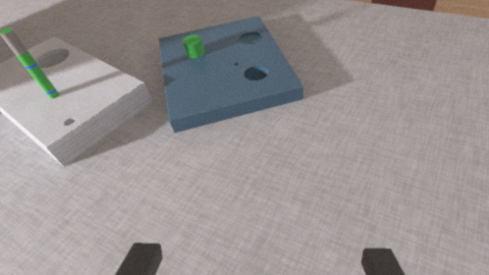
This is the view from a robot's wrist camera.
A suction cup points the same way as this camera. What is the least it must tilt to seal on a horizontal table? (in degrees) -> Approx. 44 degrees
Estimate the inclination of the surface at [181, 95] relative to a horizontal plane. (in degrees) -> Approx. 0 degrees
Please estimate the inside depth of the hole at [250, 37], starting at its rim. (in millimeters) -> Approx. 4mm
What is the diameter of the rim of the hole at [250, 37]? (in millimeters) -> Approx. 26mm
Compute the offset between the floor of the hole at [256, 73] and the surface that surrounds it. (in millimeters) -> Approx. 11mm
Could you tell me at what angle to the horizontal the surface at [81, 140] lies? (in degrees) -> Approx. 90 degrees
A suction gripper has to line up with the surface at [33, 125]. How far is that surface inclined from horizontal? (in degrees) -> Approx. 0 degrees
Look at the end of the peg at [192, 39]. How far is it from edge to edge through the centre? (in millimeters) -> Approx. 19mm
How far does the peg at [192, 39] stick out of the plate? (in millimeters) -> Approx. 15mm
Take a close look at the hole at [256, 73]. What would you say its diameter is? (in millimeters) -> Approx. 23mm
